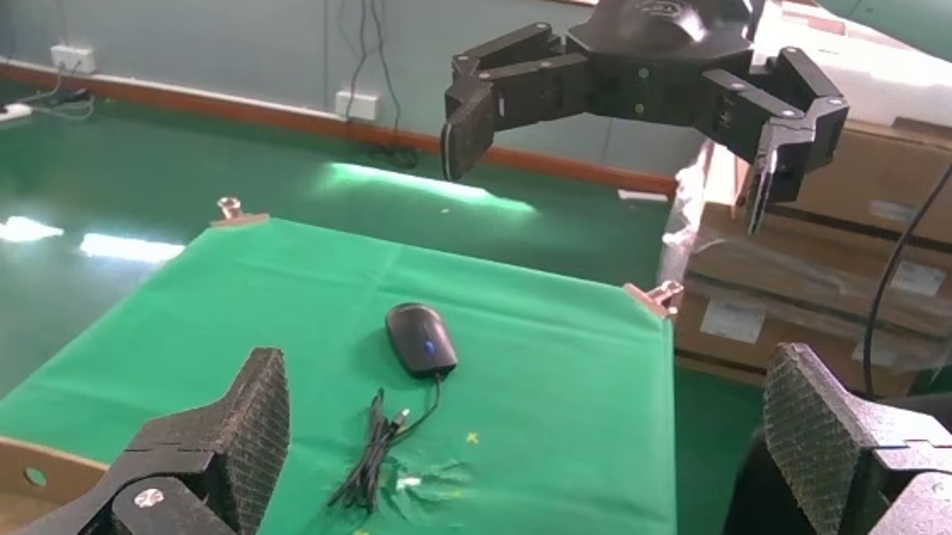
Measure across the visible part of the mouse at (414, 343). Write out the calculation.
True size ≈ 5.8 cm
Endpoints: (396, 353), (446, 328)
Size in the image = √((446 - 396)² + (353 - 328)²) = 56 px
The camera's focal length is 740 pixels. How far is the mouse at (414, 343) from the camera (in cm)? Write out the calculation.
Distance = focal length · true size / size in the image = 740 · 5.8 / 56 = 76.6 cm
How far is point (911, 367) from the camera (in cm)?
178.0
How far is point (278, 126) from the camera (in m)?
3.177
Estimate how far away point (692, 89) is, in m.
0.315
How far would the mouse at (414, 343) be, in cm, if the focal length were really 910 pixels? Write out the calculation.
Distance = focal length · true size / size in the image = 910 · 5.8 / 56 = 94.2 cm
